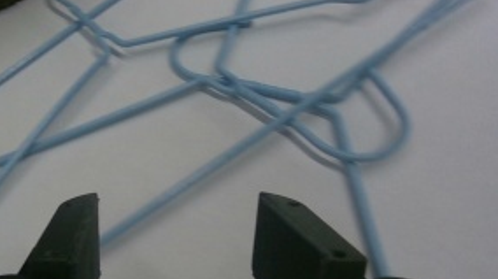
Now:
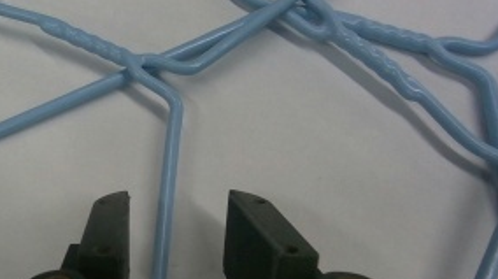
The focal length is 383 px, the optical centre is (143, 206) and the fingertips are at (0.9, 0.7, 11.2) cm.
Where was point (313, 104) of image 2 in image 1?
[227, 131]
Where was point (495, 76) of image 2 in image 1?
[344, 113]
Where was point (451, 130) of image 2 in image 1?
[315, 142]
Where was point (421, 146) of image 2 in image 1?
[297, 153]
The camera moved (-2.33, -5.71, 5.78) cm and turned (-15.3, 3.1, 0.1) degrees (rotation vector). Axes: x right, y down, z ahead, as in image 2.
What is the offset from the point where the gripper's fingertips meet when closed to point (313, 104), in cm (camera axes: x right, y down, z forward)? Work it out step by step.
Match in image 1: (227, 131)
Lens distortion: small
With the camera's turn undone = (227, 131) rotated by (15.3, -3.1, -0.1) degrees = (212, 17)
Parallax in x = 212 - 313 = -101 px
Pixels from centre = 212 - 143 = 69 px
Depth = (focal length * move right - pixels from centre * move ahead) / parallax = (383 * (-2.33) - 69 * 5.78) / (-101) = (-892.39 - 398.82) / (-101) = -1291.21 / (-101) = 12.8 cm
Right of the camera = (x - centre x) * depth / focal length = (313 - 143) * 12.8 / 383 = 5.7 cm
Down from the camera = (y - centre y) * depth / focal length = (104 - 206) * 12.8 / 383 = -3.4 cm
From the fingertips = (right, down, depth) - fingertips = (5.7, -3.4, 12.8) - (0.9, 0.7, 11.2) = (4.8, -4.1, 1.6) cm
If I closed now, would that point be between the fingertips? no
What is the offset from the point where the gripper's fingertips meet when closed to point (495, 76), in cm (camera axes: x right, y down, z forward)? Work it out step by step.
Match in image 1: (344, 113)
Lens distortion: small
With the camera's turn undone = (344, 113) rotated by (15.3, -3.1, -0.1) degrees = (338, -2)
Parallax in x = 338 - 495 = -157 px
Pixels from centre = 338 - 143 = 195 px
Depth = (focal length * move right - pixels from centre * move ahead) / parallax = (383 * (-2.33) - 195 * 5.78) / (-157) = (-892.39 - 1127.1) / (-157) = -2019.49 / (-157) = 12.9 cm
Right of the camera = (x - centre x) * depth / focal length = (495 - 143) * 12.9 / 383 = 11.9 cm
Down from the camera = (y - centre y) * depth / focal length = (76 - 206) * 12.9 / 383 = -4.4 cm
From the fingertips = (right, down, depth) - fingertips = (11.9, -4.4, 12.9) - (0.9, 0.7, 11.2) = (11.0, -5.1, 1.7) cm
If I closed now, would that point be between the fingertips? no
